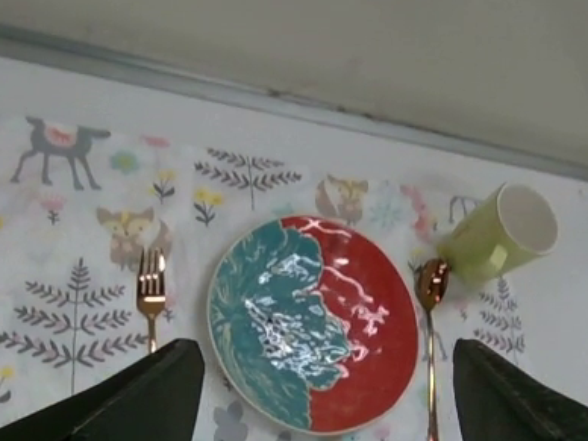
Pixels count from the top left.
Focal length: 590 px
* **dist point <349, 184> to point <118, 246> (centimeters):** 25.8
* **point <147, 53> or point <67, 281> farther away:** point <147, 53>
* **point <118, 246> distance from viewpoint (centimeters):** 53.7
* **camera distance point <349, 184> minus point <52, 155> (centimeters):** 10.9
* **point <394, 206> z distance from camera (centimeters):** 67.2
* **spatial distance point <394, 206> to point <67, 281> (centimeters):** 35.1
